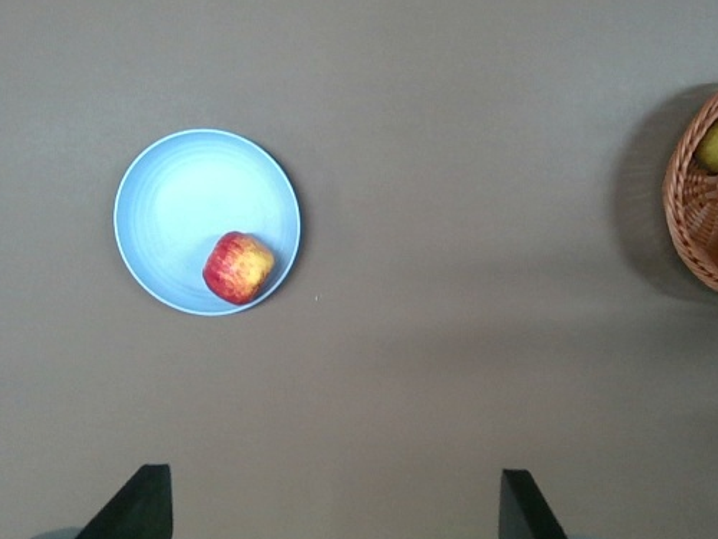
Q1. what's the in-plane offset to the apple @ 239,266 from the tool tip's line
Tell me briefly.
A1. 0.123 m left and 0.052 m up, roughly.

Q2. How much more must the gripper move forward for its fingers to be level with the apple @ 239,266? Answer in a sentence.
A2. I'd say 0.399 m.

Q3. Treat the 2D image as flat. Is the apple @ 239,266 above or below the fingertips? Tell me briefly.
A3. In the 2D image, the apple @ 239,266 is above the fingertips.

